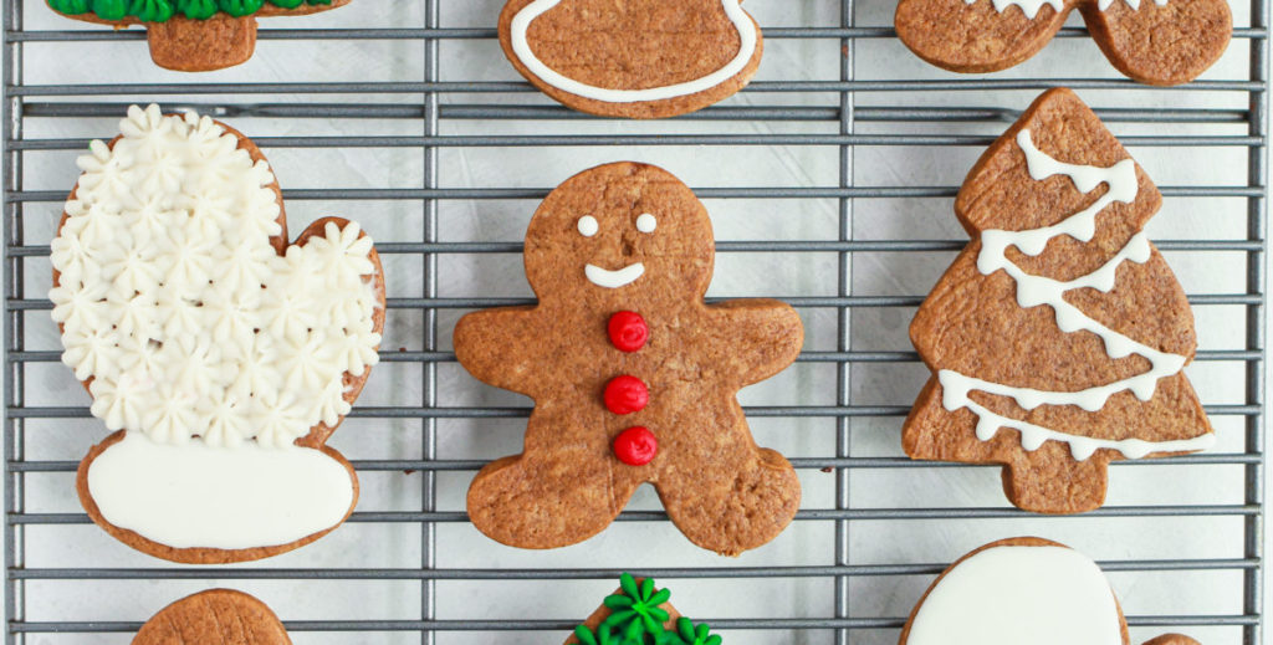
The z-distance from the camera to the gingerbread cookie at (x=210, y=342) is 10.8 in.
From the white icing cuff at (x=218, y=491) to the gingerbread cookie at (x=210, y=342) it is 1.3 in.
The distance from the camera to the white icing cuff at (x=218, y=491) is 10.9 in.
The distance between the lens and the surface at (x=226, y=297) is 10.7 in.
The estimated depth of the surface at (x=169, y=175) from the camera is 10.8 in.
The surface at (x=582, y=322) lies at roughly 10.9 in from the camera.
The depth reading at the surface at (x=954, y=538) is 12.0 in.
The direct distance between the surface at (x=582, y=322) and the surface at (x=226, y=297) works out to 3.1 in.
